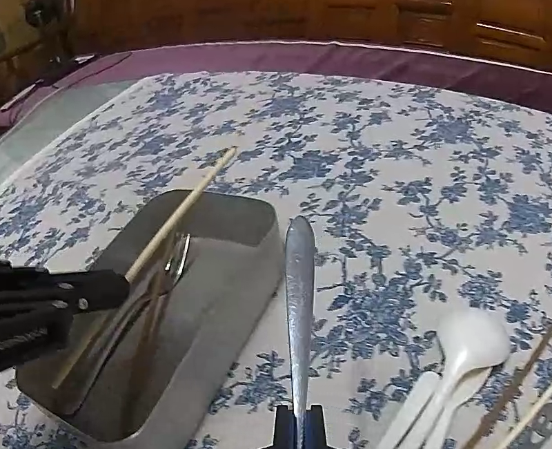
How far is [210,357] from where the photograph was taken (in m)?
0.249

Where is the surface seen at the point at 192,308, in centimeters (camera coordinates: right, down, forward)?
(-6.5, 6.4, 32.3)

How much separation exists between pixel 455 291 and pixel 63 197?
0.471 m

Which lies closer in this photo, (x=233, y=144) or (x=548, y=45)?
(x=233, y=144)

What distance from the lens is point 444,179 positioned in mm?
414

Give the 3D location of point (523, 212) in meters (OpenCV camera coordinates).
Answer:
(0.236, -0.022, 0.362)

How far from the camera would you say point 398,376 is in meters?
0.254

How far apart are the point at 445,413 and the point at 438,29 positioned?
3.790 ft

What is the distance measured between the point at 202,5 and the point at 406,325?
1472 millimetres

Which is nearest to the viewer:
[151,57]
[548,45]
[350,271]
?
[350,271]

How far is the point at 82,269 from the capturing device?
386 mm

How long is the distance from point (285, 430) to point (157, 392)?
198mm

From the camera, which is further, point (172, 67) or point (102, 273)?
point (172, 67)

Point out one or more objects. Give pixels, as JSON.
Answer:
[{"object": "metal spoon", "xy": [298, 291]}]

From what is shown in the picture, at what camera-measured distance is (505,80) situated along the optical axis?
90.0 cm

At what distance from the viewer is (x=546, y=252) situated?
0.319 meters

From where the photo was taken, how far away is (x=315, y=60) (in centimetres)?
108.2

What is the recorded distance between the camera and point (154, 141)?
0.572 m
